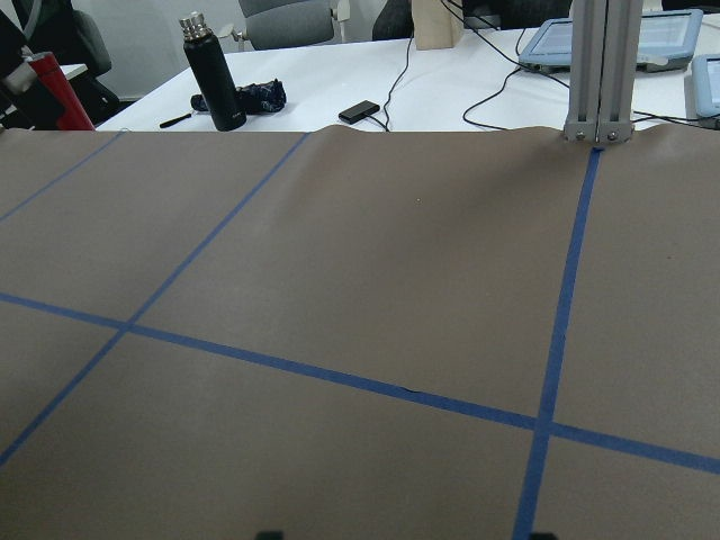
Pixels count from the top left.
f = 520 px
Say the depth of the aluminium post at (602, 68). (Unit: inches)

21.0 inches.

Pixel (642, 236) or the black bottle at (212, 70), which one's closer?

Pixel (642, 236).

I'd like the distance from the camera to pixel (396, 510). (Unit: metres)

0.326 metres.

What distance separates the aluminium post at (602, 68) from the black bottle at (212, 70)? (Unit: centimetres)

77.8 centimetres.

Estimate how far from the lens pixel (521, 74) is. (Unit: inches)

40.4 inches.

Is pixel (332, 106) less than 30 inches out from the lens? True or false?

False.

